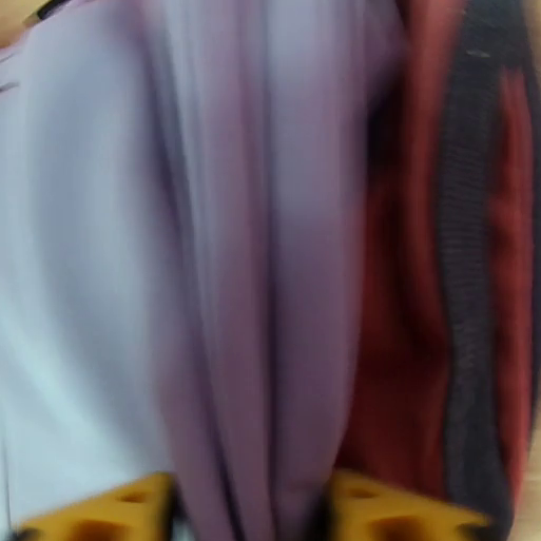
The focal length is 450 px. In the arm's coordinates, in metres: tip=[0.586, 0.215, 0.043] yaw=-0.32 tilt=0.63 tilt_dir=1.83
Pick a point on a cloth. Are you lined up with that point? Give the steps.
Cloth: at (100, 227)
Where the gripper would land if it went straight down: (251, 491)
Offset right in the picture ≈ -0.020 m
Offset up in the picture ≈ 0.056 m
Picture right, in the arm's axes = (cos(yaw), sin(yaw)) = (cos(-0.32), sin(-0.32)) = (0.949, -0.315)
Picture up, in the arm's axes = (-sin(yaw), cos(yaw)) = (0.315, 0.949)
Move = offset right × picture right + offset up × picture up = -0.020 × (0.949, -0.315) + 0.056 × (0.315, 0.949) = (-0.001, 0.059) m
Target = tip + move = (0.586, 0.215) + (-0.001, 0.059) = (0.585, 0.274) m
Length of the move = √((-0.001)² + 0.059²) = 0.059 m
Lined up (within 0.02 m)? 0.059 ≥ 0.02, so no
